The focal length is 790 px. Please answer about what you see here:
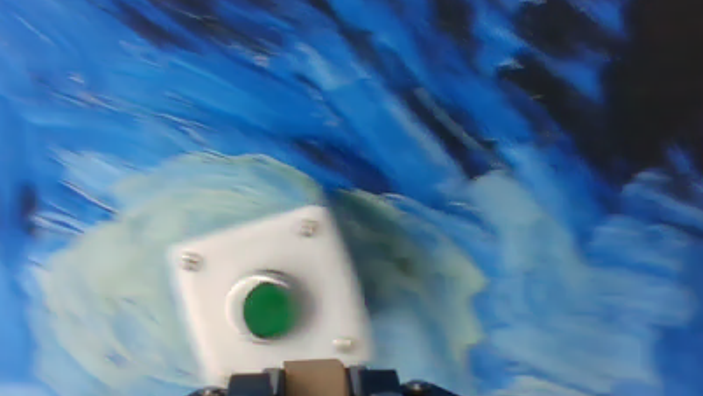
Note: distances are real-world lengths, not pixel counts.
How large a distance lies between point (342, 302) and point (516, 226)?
0.111m

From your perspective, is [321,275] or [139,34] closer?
[321,275]

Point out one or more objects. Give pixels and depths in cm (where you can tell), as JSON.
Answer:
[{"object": "small block", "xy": [321, 372]}, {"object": "green button", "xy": [267, 302], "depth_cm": 31.4}]

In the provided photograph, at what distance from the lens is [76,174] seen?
0.394m

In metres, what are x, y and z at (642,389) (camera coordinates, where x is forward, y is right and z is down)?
(0.396, 0.141, 0.093)

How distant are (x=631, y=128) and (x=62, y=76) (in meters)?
0.281

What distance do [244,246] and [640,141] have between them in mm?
200

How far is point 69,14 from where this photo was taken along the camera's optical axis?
38.8 cm

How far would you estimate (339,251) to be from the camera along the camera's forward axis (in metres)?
0.324

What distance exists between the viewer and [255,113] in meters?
0.389

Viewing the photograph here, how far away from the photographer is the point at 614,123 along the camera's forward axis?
387 millimetres

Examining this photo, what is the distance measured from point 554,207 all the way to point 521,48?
79 millimetres

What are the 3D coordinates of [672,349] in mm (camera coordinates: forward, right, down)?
(394, 155, 73)

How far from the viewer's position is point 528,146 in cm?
38.8

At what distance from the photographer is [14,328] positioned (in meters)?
0.400

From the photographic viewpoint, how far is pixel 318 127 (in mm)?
389

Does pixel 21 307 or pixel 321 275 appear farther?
pixel 21 307
